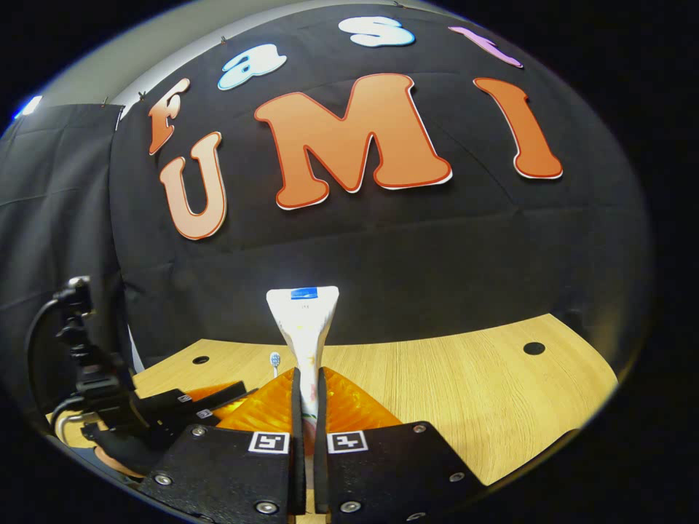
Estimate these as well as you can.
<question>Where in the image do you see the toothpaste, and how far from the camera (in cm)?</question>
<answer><303, 327>, 13.6 cm</answer>
